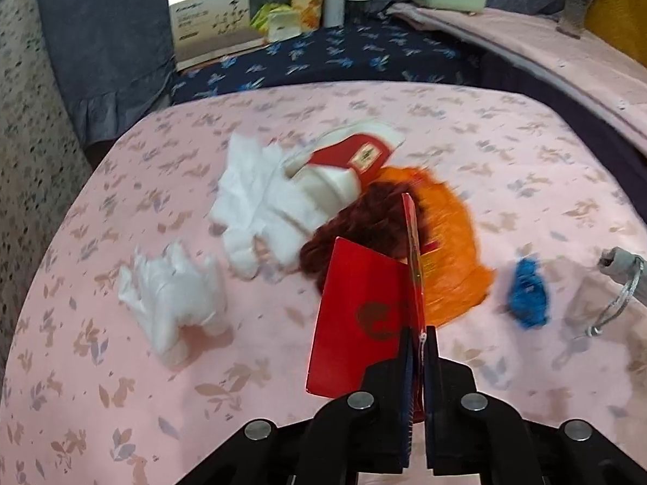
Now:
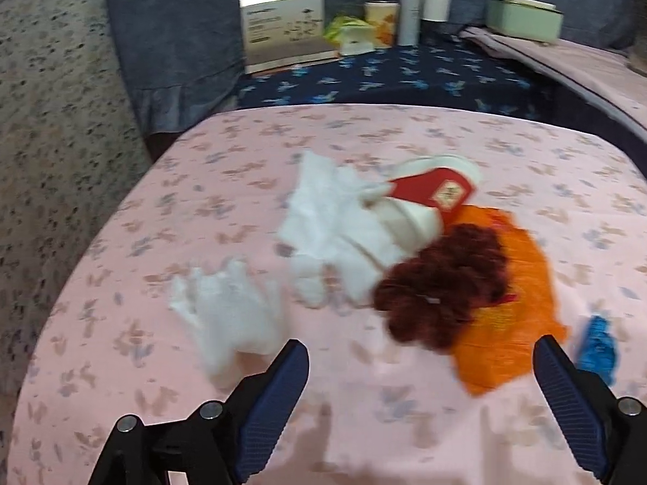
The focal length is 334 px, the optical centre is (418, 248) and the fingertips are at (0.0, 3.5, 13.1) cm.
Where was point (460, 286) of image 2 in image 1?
[380, 240]
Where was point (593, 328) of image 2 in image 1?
[522, 270]
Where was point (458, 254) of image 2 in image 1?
[375, 210]
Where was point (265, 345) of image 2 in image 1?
[205, 316]
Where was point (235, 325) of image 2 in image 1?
[177, 302]
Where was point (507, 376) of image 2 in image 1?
[437, 322]
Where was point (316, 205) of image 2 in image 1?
[244, 183]
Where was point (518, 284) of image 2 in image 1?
[437, 232]
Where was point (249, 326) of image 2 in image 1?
[190, 302]
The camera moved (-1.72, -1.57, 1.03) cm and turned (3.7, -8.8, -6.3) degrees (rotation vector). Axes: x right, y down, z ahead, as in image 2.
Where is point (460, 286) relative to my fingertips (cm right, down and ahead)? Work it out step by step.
Same point in image 1: (380, 240)
Lens distortion: small
Corrected for the turn = (380, 240) rotated by (-3.7, 8.8, 6.3) degrees = (431, 260)
Disparity in x = 431 - 460 = -29 px
Pixels from centre = 431 - 418 = 13 px
Depth = (focal length * move right - pixels from centre * move ahead) / disparity = (334 * (-1.72) - 13 * 1.03) / (-29) = (-574.48 - 13.39) / (-29) = -587.87 / (-29) = 20.3 cm
Right of the camera = (x - centre x) * depth / focal length = (460 - 418) * 20.3 / 334 = 2.6 cm
Down from the camera = (y - centre y) * depth / focal length = (286 - 248) * 20.3 / 334 = 2.3 cm
Offset = (right, down, depth) - fingertips = (2.6, 2.3, 20.3) - (0.0, 3.5, 13.1) = (2.6, -1.2, 7.2) cm
Would closing now pinch that exact spot? no
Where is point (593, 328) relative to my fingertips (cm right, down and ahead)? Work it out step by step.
Same point in image 1: (522, 270)
Lens distortion: too large to triangulate
Estimated depth: about 20.6 cm
Right of the camera: about 12.3 cm
Down from the camera: about 5.6 cm
Offset = (right, down, depth) - fingertips = (12.3, 5.6, 20.6) - (0.0, 3.5, 13.1) = (12.3, 2.1, 7.5) cm
Would closing now pinch that exact spot? no
